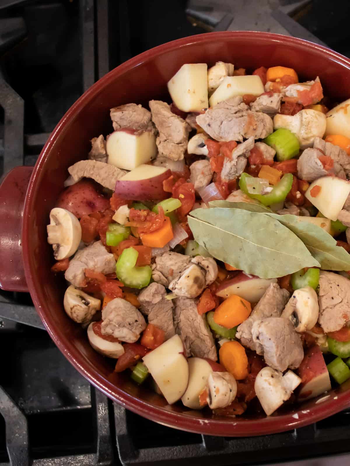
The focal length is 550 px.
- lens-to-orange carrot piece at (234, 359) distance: 367 mm
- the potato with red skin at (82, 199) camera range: 400 mm
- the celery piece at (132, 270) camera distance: 378 mm
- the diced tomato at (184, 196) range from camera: 390 mm
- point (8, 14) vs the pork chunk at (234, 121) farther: Point (8, 14)
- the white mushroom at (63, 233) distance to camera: 384 mm
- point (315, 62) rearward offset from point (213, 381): 55 mm
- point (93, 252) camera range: 383 mm
